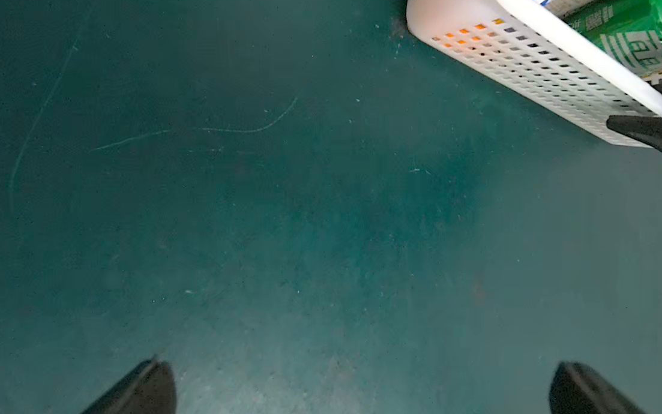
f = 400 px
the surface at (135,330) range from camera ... 7.5 inches
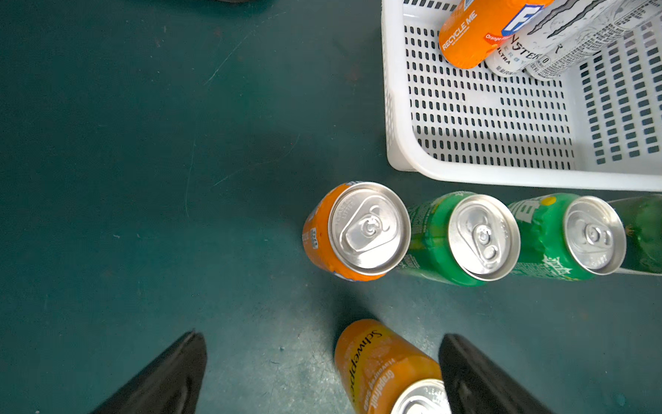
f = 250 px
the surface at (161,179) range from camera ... 9.5 inches
